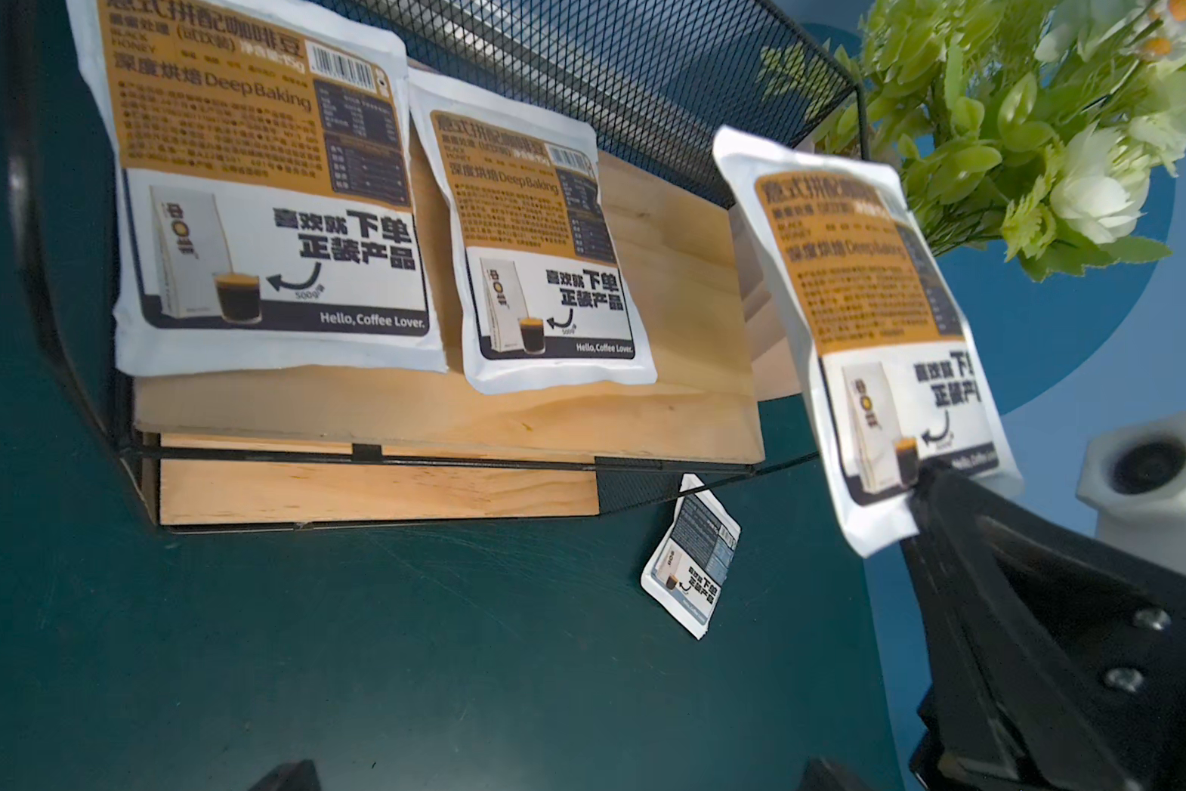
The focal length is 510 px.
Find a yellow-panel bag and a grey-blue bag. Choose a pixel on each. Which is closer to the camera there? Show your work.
Yellow-panel bag: at (872, 304), depth ≈ 15.0 cm
Grey-blue bag: at (692, 563), depth ≈ 46.1 cm
Depths: 15.0 < 46.1
Closer to the camera: yellow-panel bag
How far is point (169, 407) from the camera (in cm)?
14.1
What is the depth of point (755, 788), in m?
0.476
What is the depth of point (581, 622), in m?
0.399
